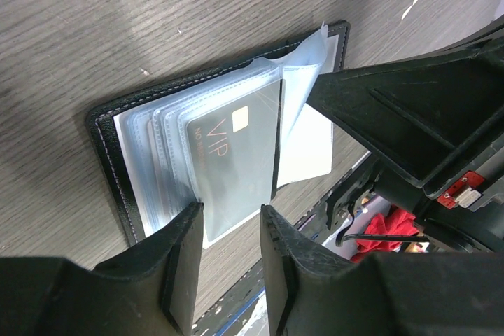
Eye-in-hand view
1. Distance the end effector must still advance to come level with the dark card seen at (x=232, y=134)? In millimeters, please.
About 19 millimeters
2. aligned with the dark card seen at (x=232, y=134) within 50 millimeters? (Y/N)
Y
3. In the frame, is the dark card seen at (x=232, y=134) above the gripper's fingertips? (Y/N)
Y
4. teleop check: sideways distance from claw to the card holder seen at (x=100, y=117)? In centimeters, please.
4.2 centimeters left
